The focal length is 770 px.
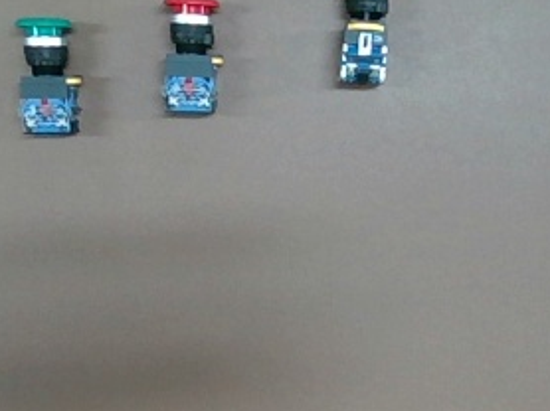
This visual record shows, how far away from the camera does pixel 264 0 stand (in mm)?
559

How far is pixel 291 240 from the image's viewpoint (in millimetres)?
576

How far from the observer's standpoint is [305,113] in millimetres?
566

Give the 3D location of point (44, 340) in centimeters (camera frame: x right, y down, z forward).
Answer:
(-17.8, 10.5, 58.9)

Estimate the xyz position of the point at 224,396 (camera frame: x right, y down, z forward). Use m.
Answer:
(-0.039, 0.150, 0.589)

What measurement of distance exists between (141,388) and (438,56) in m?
0.334

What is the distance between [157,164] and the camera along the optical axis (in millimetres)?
573

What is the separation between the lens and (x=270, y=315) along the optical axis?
0.581 m

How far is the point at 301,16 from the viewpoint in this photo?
1.835 ft

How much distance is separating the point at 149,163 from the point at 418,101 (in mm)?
201

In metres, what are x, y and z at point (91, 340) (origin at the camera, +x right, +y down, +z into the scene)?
(-0.141, 0.105, 0.588)

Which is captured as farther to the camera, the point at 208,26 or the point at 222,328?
the point at 222,328

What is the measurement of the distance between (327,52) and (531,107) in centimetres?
15.3

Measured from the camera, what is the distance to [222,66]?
1.853 ft

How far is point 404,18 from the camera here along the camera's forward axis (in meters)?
0.558

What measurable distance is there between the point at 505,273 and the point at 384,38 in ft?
0.643

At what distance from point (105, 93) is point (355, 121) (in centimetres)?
18.1

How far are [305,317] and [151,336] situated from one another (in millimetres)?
120

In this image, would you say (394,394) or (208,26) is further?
(394,394)

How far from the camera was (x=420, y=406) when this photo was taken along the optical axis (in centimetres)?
58.5
